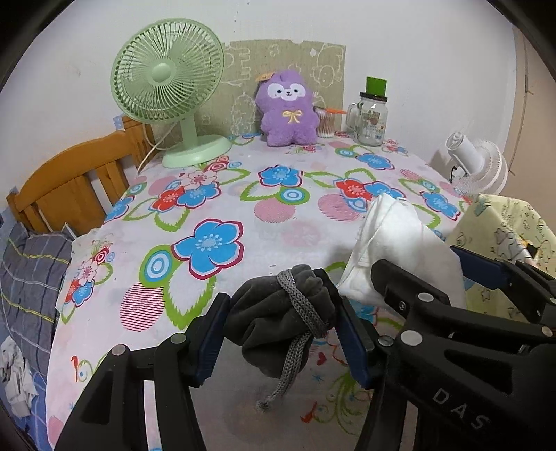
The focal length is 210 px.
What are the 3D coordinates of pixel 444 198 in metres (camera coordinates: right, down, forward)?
(0.308, -0.081, 0.308)

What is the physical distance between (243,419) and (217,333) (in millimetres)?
87

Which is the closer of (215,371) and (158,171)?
(215,371)

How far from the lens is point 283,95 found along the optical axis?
40.5 cm

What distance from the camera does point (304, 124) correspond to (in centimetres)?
42.7

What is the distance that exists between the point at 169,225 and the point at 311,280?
234 mm

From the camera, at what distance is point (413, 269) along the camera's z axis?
0.324 ft

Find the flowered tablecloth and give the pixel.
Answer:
(209, 208)

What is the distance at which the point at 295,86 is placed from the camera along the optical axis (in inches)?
16.26

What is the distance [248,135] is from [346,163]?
292 mm

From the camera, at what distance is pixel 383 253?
111mm

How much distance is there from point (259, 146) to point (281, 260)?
1.136 feet

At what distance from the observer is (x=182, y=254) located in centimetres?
22.3

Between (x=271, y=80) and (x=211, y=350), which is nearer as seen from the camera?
(x=211, y=350)

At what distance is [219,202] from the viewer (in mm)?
297

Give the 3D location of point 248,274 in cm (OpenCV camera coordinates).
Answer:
(-3.1, 3.1, 20.4)

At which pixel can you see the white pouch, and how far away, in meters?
(399, 249), 0.105 meters

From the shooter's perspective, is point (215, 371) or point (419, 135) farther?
point (419, 135)

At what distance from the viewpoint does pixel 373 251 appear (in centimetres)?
11.4

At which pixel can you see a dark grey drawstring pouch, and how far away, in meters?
(278, 320), 0.096 meters
